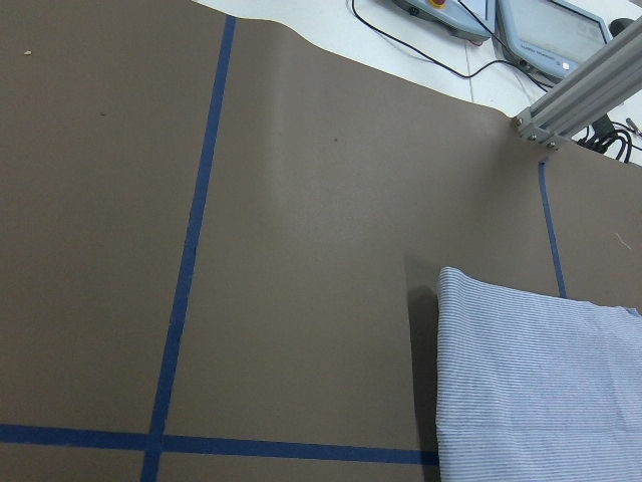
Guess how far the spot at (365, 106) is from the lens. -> 50.1 cm
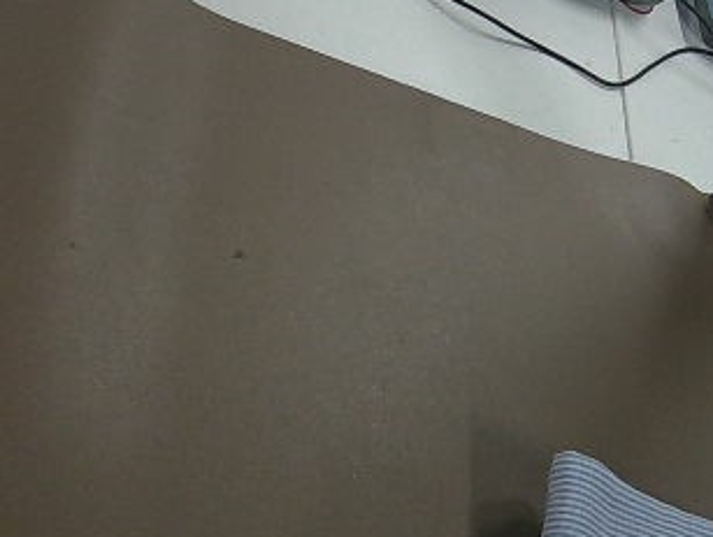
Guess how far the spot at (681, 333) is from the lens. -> 49.2 cm
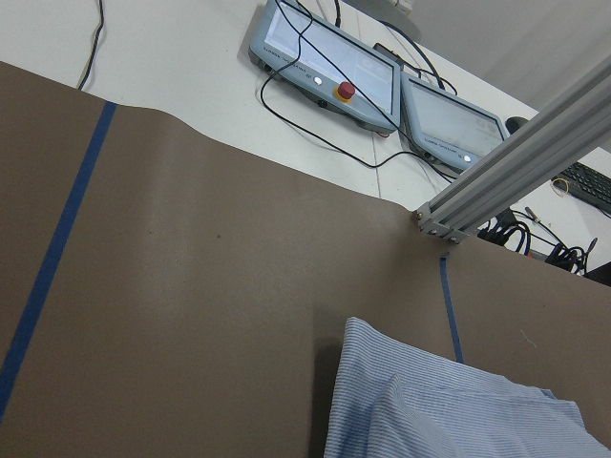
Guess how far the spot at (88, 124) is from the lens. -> 39.5 cm
